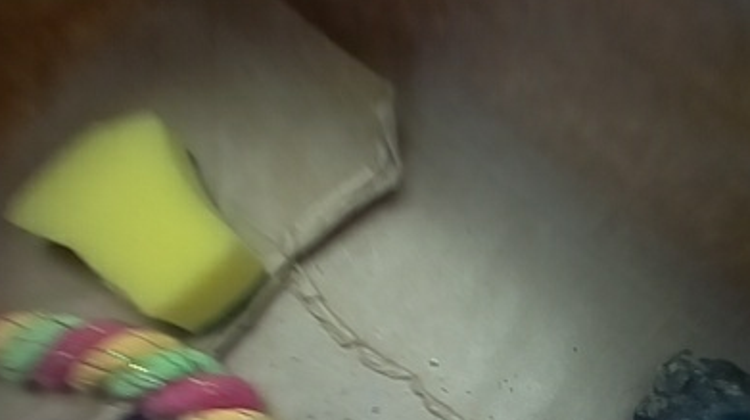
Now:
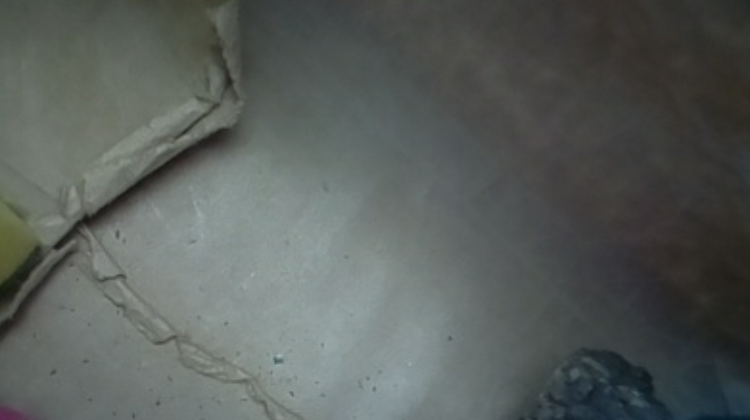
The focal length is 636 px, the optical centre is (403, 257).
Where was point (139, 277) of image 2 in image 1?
[332, 298]
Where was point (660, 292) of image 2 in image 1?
out of view
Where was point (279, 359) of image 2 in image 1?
[433, 362]
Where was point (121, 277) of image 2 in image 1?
[320, 298]
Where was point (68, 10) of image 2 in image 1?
[286, 119]
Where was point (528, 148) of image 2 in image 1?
[632, 187]
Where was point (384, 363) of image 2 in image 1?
[519, 369]
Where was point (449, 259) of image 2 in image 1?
[574, 285]
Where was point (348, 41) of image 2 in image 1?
[483, 120]
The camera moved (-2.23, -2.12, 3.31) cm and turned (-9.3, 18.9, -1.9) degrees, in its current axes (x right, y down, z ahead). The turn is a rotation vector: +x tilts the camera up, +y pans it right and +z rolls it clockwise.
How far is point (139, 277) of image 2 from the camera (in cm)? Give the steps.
Match in image 1: (332, 298)
Lens distortion: small
With the camera's turn undone = (332, 298) rotated by (9.3, -18.9, 1.9) degrees = (102, 186)
Parallax in y = 186 − 277 = -91 px
Pixels from centre = 186 − 257 = -71 px
Depth = (focal length × move down − pixels from centre × move ahead) / parallax = (636 × (-2.12) − (-71) × 3.31) / (-91) = (-1348.32 − (-235.01)) / (-91) = -1113.31 / (-91) = 12.2 cm
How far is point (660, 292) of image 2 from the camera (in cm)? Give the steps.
Match in image 1: out of view, so can't triangulate
Depth ≈ 14.6 cm
